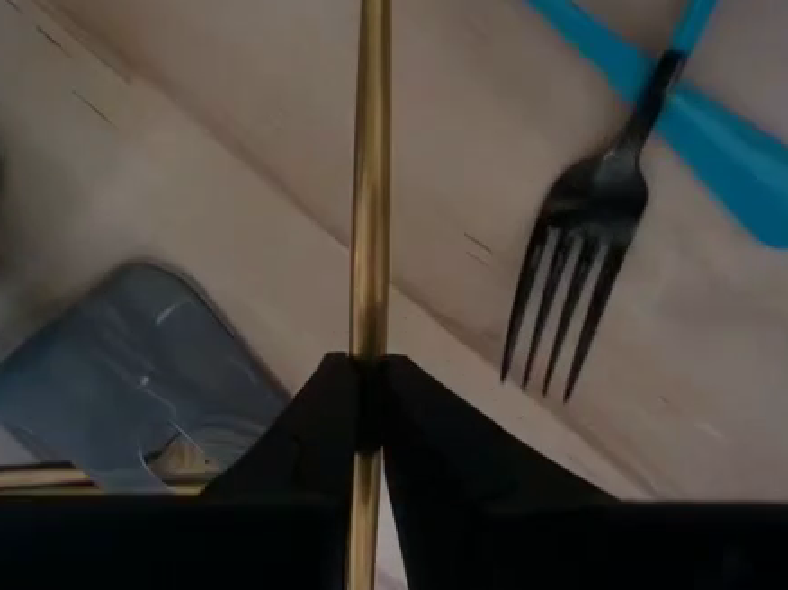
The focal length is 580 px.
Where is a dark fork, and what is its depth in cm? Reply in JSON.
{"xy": [591, 216], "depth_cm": 15.3}
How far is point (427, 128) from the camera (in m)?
0.15
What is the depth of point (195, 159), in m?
0.18
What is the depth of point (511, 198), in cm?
15.7
